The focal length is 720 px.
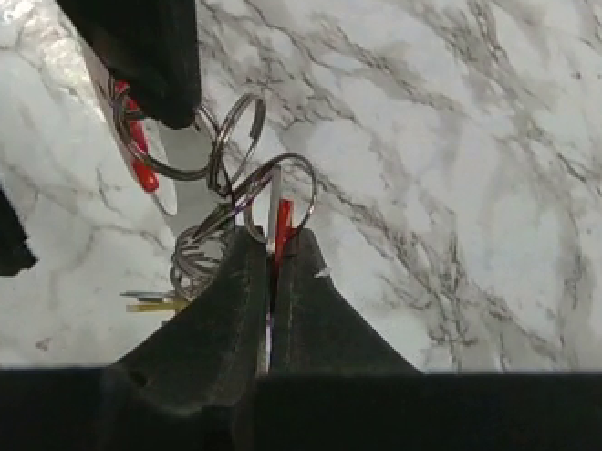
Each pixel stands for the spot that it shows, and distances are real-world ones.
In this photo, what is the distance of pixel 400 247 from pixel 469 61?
0.147 m

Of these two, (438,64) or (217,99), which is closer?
(217,99)

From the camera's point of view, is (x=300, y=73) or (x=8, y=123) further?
(x=300, y=73)

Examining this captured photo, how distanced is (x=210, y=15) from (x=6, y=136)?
151 millimetres

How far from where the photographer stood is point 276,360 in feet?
0.279

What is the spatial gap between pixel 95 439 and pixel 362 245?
0.460 meters

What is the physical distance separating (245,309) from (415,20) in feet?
1.463

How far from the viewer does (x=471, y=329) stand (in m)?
0.514

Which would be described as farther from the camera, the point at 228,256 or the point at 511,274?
the point at 511,274

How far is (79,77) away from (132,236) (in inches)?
4.19

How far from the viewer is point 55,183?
1.459 ft

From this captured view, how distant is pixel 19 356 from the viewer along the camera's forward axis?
0.439 metres

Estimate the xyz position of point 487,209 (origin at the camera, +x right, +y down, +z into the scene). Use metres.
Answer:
(0.135, -0.012, 0.519)

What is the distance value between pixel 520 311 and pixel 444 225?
0.085 meters

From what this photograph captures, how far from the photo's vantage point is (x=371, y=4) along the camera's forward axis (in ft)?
1.636

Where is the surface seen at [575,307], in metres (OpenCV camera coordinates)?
(0.203, 0.060, 0.535)

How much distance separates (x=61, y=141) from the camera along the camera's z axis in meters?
0.446

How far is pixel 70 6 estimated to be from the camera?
115 millimetres

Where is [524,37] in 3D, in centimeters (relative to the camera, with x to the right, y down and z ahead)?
(17.0, -14.3, 53.0)

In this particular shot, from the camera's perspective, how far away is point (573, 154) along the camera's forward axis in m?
0.538

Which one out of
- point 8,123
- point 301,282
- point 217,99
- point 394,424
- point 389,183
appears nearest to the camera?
point 394,424

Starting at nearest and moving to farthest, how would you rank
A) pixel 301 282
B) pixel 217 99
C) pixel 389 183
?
pixel 301 282 → pixel 217 99 → pixel 389 183

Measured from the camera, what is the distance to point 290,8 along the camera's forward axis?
1.588ft
